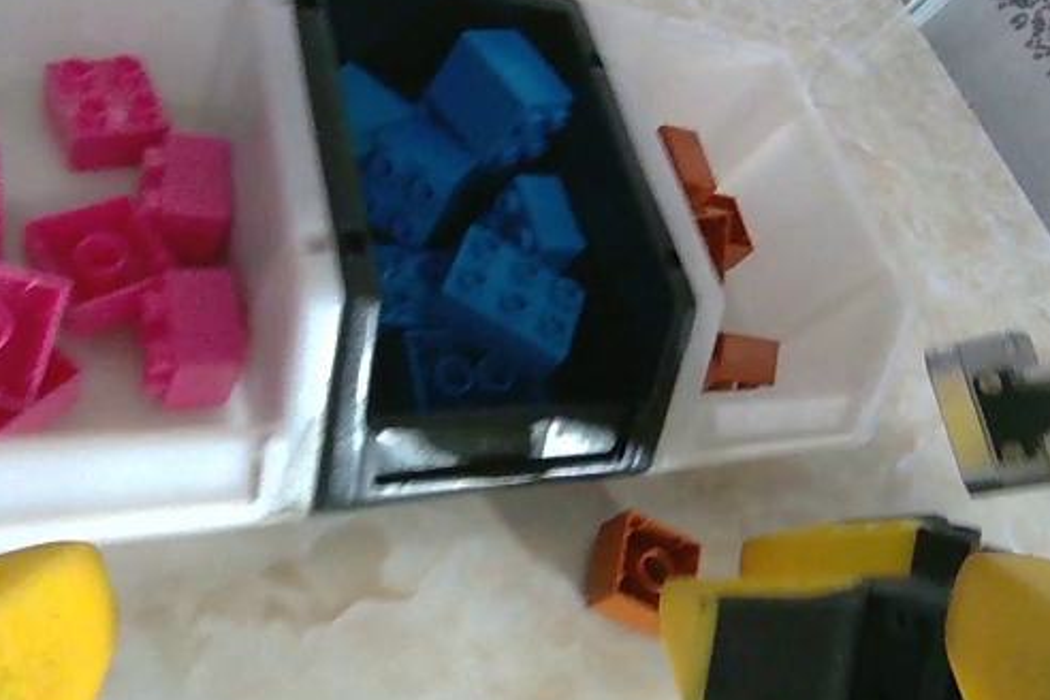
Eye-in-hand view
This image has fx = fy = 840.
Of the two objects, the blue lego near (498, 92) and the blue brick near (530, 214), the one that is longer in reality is the blue lego.
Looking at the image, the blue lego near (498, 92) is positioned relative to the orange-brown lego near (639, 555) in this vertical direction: up.
